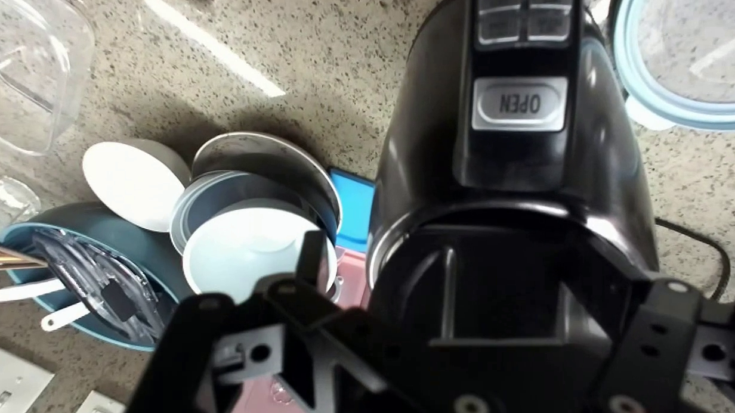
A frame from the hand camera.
Operator: Point to any lid. Not visible? Then just say 'null'.
Robot: (500,283)
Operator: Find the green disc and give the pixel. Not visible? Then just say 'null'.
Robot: null
Operator: The point at (76,247) is how far from the camera? Tell me briefly.
Robot: Somewhere near 50.1 cm.
Operator: Give a pixel on a blue-rimmed disc, and its distance along the optical axis in cm. Not visible? Then just say 'null'.
Robot: (685,56), 33.2 cm
Operator: is the camera less than 20 cm away from the point at (330,332)
Robot: Yes.
